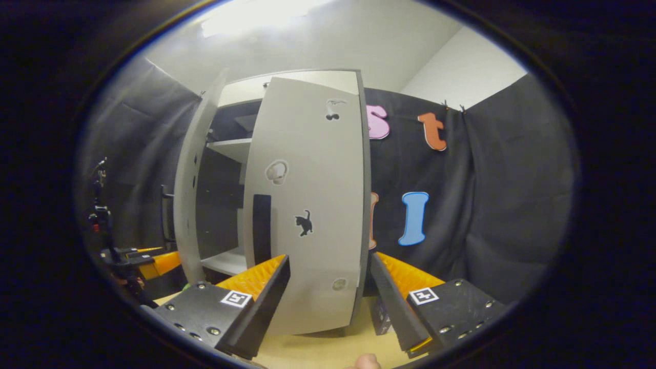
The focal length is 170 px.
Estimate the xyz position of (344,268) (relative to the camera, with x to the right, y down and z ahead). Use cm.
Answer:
(4.3, 21.5, 34.6)

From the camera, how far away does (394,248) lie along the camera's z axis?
0.739 metres

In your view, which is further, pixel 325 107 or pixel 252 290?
pixel 325 107

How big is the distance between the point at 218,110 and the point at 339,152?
45.6cm

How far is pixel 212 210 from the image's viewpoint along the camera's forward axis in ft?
1.486

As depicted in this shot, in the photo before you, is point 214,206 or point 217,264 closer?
point 217,264

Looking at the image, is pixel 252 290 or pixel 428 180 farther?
pixel 428 180

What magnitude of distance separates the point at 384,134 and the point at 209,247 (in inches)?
35.26

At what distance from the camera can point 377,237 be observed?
733 mm

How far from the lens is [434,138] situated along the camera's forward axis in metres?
0.725

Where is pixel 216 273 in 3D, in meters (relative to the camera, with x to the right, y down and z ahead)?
(-0.364, 0.320, 0.382)

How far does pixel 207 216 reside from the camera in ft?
1.381

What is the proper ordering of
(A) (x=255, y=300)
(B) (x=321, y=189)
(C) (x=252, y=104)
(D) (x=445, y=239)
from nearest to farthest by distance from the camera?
(A) (x=255, y=300) → (B) (x=321, y=189) → (C) (x=252, y=104) → (D) (x=445, y=239)

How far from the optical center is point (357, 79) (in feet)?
1.356

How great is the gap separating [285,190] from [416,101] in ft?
3.168

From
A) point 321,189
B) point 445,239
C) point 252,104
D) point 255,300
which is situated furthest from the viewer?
point 445,239

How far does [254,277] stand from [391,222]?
2.437 ft

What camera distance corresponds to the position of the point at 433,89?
3.314 feet

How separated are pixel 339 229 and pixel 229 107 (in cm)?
54.7

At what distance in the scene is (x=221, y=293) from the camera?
0.198ft

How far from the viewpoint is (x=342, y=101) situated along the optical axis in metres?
0.366

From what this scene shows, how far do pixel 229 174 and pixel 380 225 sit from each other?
2.310ft

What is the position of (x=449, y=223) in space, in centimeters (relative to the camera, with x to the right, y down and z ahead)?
(69.2, 22.2, 71.6)
